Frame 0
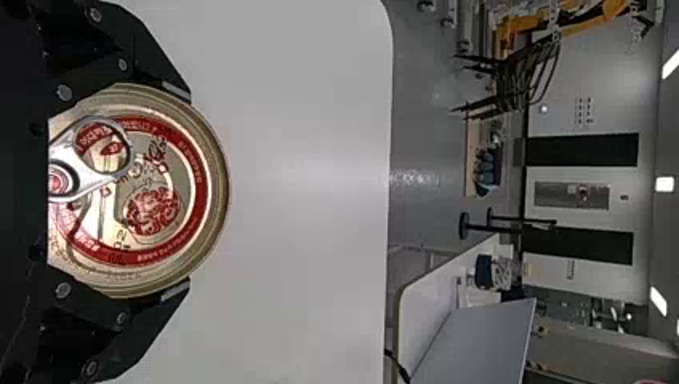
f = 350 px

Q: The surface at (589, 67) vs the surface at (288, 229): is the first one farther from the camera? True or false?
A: True
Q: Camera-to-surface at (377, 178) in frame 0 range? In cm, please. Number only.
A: 35.9
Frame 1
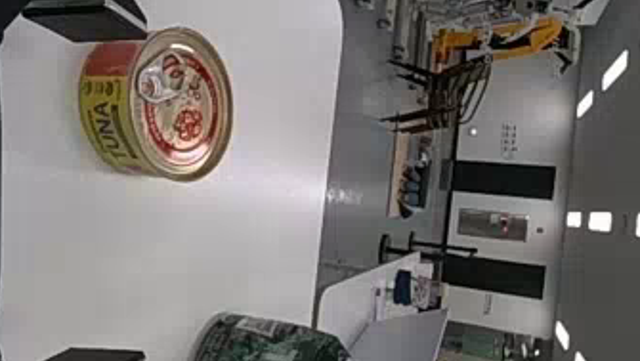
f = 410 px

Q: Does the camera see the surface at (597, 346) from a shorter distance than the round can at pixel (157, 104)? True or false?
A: False
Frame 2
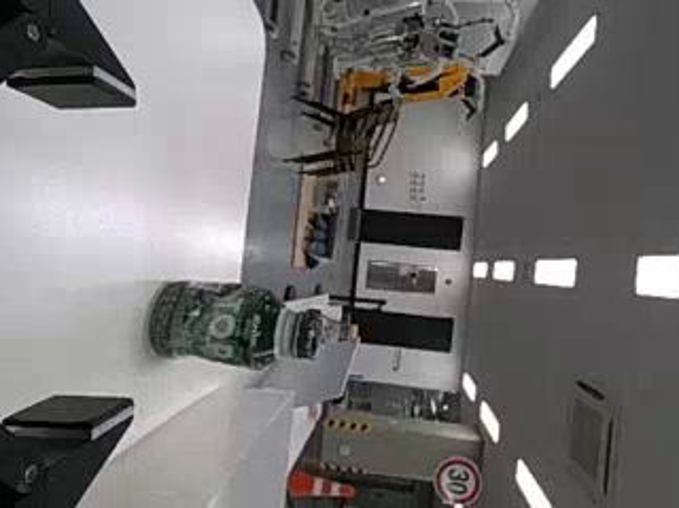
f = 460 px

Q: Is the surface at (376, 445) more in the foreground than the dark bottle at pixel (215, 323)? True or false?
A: False
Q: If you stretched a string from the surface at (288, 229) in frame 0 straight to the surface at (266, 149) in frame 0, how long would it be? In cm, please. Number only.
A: 5.9
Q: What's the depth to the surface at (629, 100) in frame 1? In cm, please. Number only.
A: 545.9
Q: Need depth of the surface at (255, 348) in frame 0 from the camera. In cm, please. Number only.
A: 21.9
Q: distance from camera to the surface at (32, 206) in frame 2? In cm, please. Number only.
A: 24.0
